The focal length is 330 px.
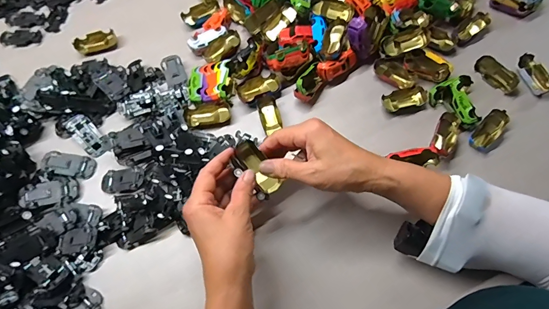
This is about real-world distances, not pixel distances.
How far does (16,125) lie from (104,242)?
0.211 m

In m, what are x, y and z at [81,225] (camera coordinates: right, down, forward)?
(-0.241, 0.090, 0.436)

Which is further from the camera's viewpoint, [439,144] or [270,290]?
[439,144]

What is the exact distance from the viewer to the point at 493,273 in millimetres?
350

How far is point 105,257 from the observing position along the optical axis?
430mm

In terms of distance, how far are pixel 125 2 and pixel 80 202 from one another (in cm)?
36.2

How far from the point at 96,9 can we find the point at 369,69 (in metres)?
0.476

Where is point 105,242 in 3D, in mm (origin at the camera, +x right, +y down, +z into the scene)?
(-212, 112, 434)

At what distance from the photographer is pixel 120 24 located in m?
0.588

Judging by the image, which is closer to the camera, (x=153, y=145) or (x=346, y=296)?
(x=346, y=296)

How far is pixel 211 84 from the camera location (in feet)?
1.603

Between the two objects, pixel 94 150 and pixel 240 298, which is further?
pixel 94 150

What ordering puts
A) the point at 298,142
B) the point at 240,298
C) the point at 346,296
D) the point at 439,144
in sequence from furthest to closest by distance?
1. the point at 439,144
2. the point at 346,296
3. the point at 298,142
4. the point at 240,298

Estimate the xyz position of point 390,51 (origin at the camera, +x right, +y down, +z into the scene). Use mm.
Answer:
(174, -154, 488)

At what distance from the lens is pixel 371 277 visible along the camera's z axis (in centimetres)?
39.7

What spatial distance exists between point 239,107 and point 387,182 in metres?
0.262

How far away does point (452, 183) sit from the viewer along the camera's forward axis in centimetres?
33.0

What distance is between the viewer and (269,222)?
1.404ft

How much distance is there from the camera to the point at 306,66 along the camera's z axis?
505 millimetres

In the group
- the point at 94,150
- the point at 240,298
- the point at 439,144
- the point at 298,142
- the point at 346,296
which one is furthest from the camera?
the point at 94,150

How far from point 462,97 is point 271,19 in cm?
30.9

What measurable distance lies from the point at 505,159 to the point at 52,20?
0.745 meters

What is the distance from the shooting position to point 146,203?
419 mm
